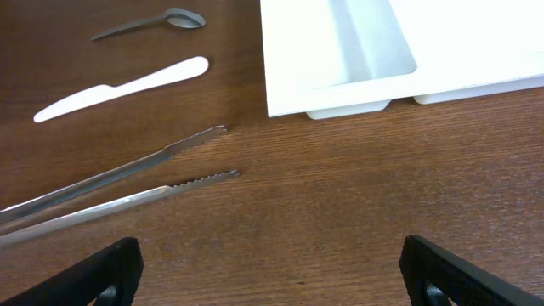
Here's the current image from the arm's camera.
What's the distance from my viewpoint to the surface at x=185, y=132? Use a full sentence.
The range from the camera to the surface at x=185, y=132 is 8.9 inches.
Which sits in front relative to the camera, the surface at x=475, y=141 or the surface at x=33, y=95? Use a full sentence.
Of the surface at x=475, y=141 and the surface at x=33, y=95, nearest the camera position is the surface at x=475, y=141.
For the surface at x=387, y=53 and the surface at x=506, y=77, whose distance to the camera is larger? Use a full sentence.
For the surface at x=387, y=53 versus the surface at x=506, y=77, the deeper object is the surface at x=387, y=53.
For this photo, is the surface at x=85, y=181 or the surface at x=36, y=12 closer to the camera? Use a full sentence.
The nearer to the camera, of the surface at x=85, y=181 and the surface at x=36, y=12, is the surface at x=85, y=181.
